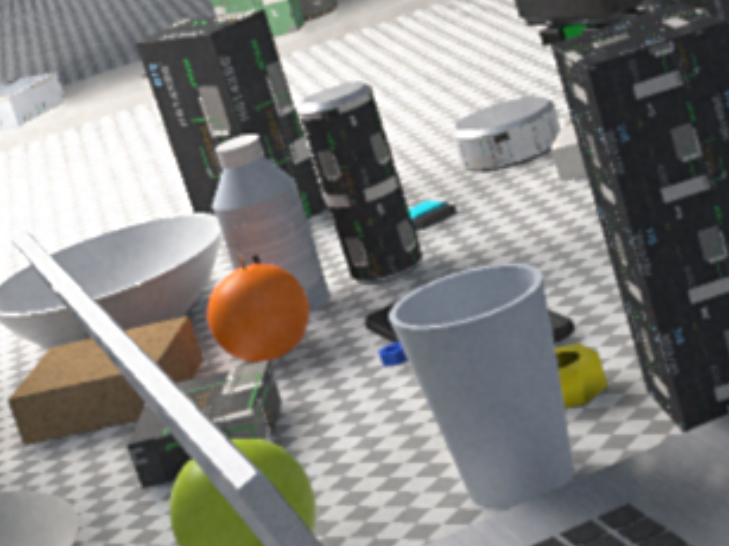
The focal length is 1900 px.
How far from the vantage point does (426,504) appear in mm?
954

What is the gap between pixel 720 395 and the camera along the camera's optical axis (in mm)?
933

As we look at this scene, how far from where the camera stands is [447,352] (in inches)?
35.06

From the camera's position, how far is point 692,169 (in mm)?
901

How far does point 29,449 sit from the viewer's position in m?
1.204

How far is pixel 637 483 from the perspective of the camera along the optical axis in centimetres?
88.1

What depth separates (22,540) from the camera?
3.398 ft

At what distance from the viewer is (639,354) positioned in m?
0.990

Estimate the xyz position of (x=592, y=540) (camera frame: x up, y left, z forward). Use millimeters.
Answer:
(-117, -99, 841)

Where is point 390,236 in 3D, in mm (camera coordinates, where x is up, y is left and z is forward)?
(25, -18, 1302)

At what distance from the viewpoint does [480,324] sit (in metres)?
0.882
